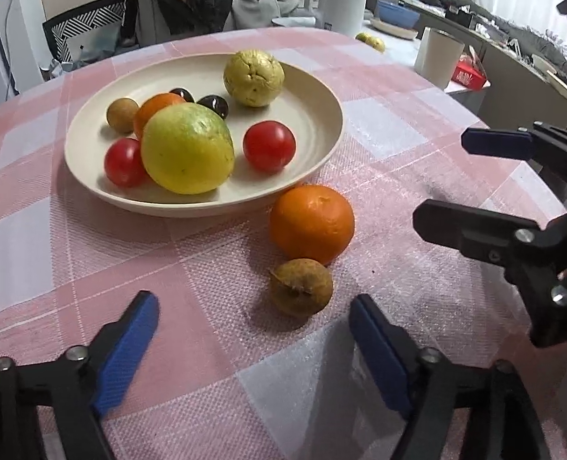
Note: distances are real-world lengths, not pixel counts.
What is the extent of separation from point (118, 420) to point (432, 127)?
0.39 meters

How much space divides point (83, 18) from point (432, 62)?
7.323 feet

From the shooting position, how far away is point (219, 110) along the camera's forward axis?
0.22m

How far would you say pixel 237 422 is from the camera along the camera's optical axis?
11.4 centimetres

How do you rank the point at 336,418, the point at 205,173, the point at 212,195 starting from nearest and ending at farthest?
the point at 336,418 < the point at 205,173 < the point at 212,195

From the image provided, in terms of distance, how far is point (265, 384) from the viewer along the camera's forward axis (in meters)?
0.13

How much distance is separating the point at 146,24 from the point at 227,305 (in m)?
1.62

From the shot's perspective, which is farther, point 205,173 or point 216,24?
point 216,24

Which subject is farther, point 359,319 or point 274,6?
point 274,6

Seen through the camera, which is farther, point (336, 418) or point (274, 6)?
point (274, 6)

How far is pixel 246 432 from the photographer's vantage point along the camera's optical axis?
11.2 centimetres

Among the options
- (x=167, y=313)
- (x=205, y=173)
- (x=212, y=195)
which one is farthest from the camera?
(x=212, y=195)

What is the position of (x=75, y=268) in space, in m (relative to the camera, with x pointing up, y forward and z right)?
(-0.027, 0.148, -0.132)

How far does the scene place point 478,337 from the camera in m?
0.15

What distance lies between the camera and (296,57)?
0.37m

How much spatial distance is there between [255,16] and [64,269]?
1564 millimetres

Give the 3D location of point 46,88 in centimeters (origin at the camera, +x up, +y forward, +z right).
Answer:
(22.5, 29.6, -36.9)

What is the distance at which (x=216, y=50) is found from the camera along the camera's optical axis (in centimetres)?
37.3

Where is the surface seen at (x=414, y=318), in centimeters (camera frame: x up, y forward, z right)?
(-5.4, 15.6, 8.0)

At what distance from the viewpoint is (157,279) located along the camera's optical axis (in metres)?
0.15

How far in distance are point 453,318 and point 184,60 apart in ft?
1.16

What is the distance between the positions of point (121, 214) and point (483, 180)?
1.107ft

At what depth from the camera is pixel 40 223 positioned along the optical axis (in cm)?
16.1
